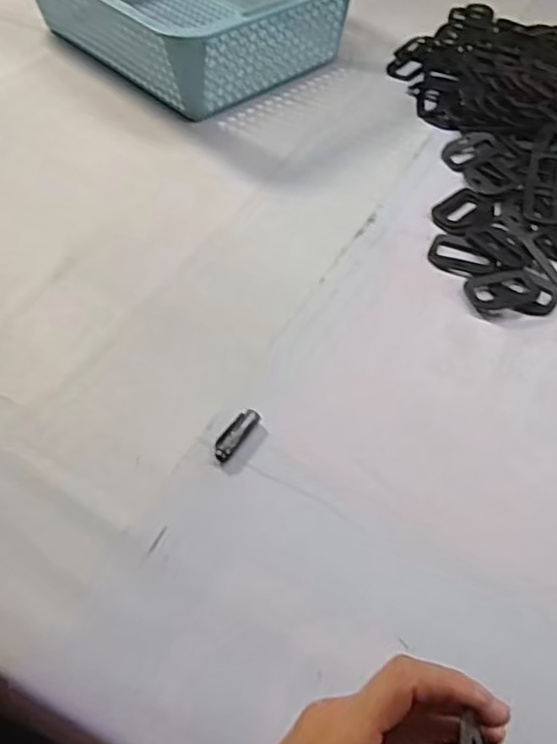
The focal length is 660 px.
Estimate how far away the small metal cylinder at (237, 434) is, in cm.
45.2
